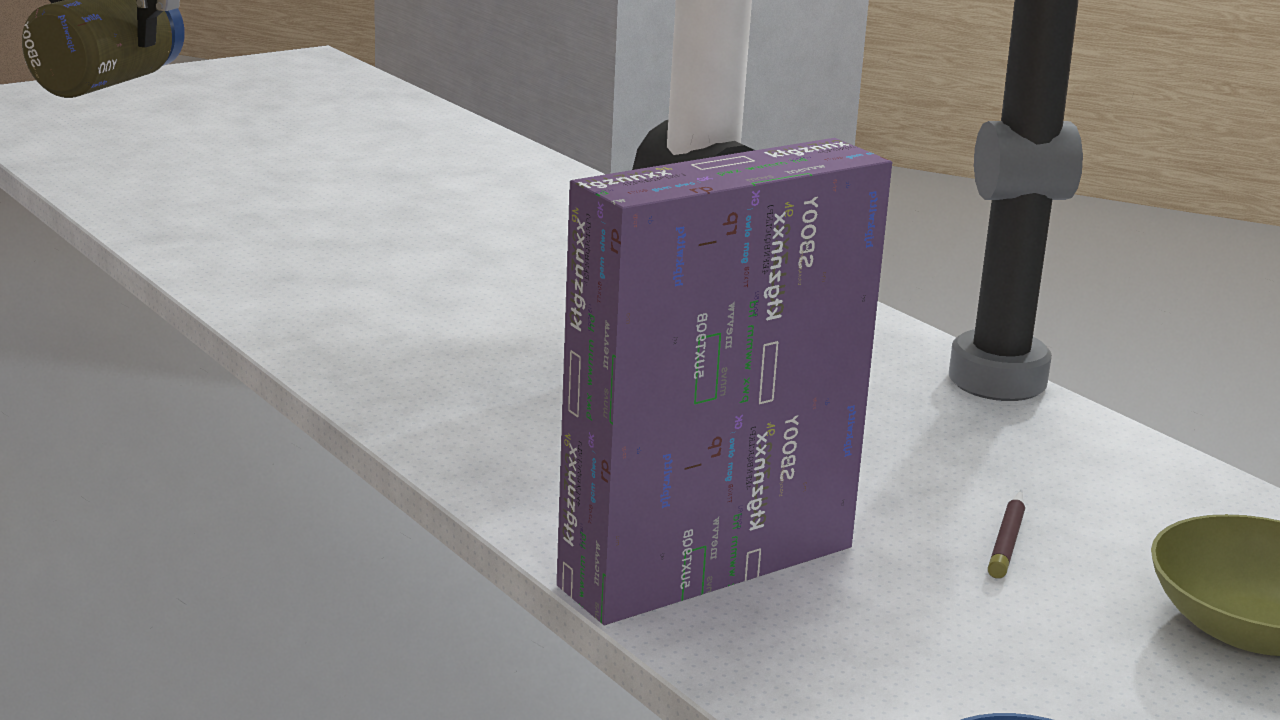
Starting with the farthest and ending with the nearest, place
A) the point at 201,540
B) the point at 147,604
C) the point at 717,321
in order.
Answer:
the point at 201,540 → the point at 147,604 → the point at 717,321

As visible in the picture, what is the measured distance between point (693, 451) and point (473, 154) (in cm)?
100.4

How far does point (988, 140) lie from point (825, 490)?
1.262 feet

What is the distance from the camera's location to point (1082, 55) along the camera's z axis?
4046 millimetres

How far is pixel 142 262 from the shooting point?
5.726 ft

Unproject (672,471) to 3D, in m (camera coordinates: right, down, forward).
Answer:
(0.021, 0.071, 1.172)

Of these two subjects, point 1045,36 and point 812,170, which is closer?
point 812,170

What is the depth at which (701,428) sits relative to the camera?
117.3 cm

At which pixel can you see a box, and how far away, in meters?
(715, 370), 1.161 meters

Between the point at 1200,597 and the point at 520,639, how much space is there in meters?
1.234

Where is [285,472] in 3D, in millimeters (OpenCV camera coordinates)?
(-528, 168, 2733)

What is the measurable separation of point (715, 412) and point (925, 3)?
10.275 feet

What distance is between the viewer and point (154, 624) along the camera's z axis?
2.334 meters

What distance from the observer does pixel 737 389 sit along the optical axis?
1178mm

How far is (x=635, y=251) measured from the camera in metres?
1.090

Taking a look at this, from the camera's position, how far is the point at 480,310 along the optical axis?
1.674 metres

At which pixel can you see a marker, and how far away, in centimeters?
(1007, 537), 129.4 centimeters

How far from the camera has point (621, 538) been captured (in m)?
1.167

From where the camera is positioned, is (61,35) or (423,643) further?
(423,643)
